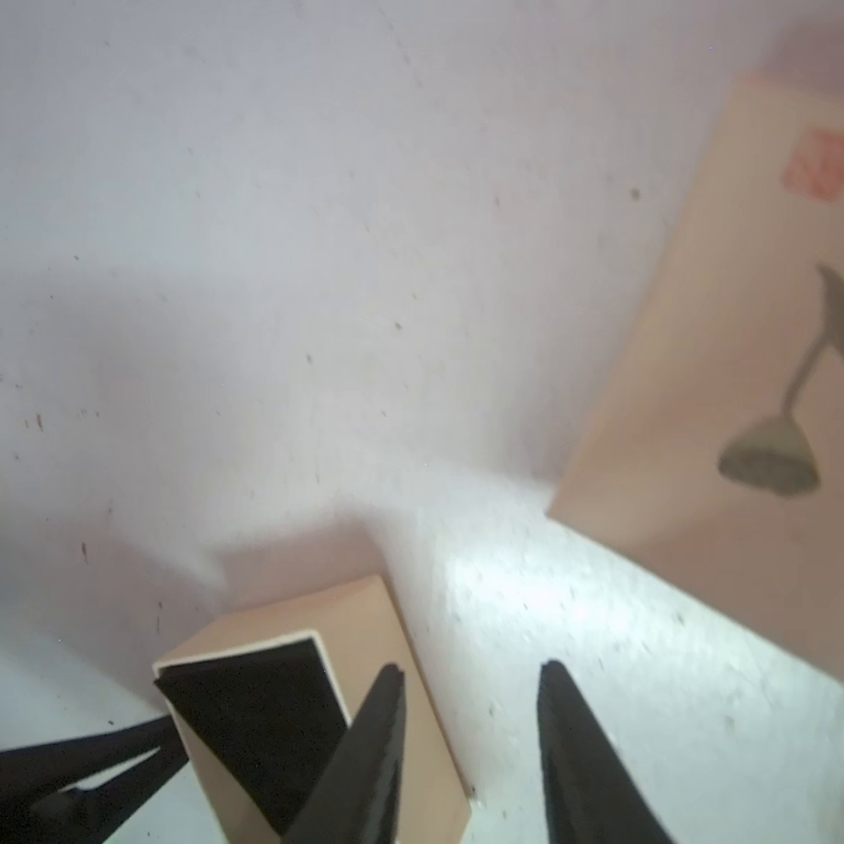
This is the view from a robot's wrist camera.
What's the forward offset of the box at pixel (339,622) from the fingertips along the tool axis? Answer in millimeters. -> 39
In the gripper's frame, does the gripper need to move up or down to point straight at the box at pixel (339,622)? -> down
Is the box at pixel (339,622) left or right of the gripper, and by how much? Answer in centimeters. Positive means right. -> -4.1
